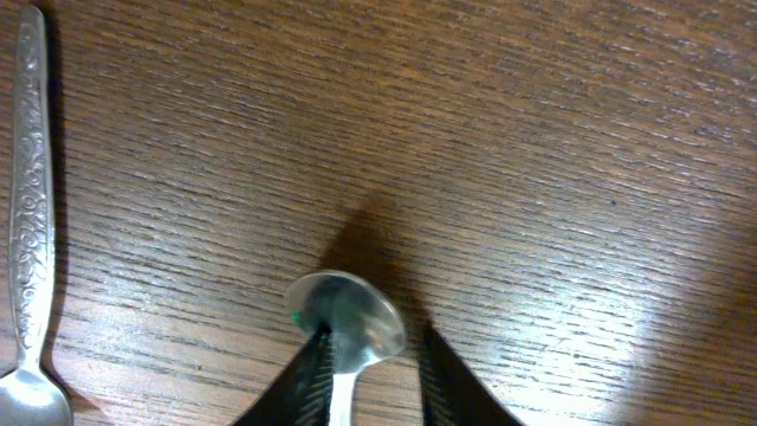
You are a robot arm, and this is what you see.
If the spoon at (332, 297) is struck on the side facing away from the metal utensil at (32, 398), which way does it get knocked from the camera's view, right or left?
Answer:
left
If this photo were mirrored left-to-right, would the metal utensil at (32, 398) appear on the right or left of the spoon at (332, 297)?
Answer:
right
